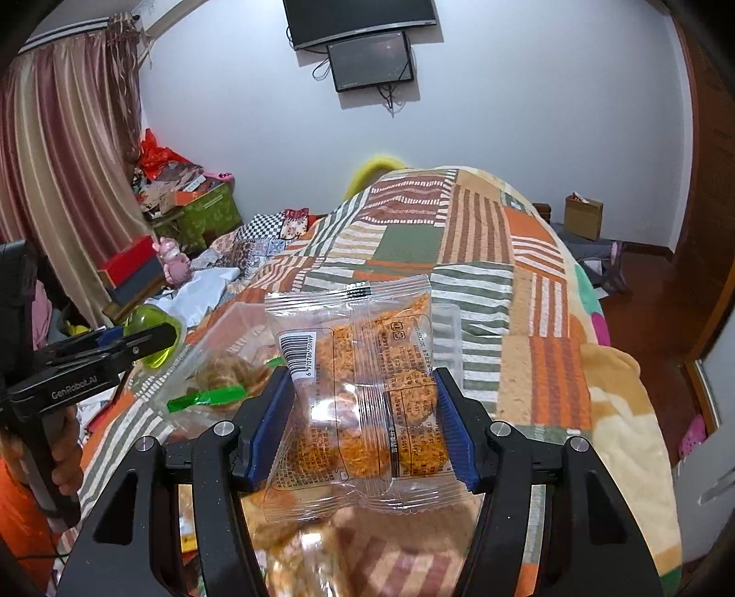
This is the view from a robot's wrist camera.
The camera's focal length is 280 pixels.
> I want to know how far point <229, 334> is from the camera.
30.3 centimetres
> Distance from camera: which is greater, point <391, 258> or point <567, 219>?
Point <567, 219>
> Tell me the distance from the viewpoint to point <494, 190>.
60.4 centimetres
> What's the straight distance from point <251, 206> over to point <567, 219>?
188.3 centimetres
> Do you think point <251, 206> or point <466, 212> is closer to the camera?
Point <466, 212>
